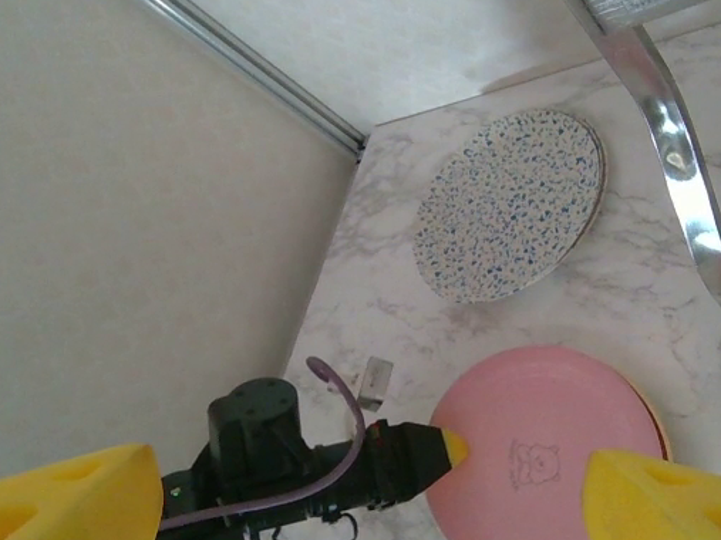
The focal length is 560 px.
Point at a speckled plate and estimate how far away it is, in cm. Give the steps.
Pixel: (508, 205)
Edge pixels: (429, 285), (587, 126)
Size in pixels = sqrt((587 - 429)^2 + (285 - 126)^2) = 224 px
Actual size ≈ 25.4 cm
Distance = focal length * actual size / size in pixels = 560 * 25.4 / 224 = 63.5 cm
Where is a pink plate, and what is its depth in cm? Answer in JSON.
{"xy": [533, 409], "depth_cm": 51.1}
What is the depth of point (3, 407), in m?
0.680
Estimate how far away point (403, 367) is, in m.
0.685
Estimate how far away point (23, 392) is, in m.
0.696
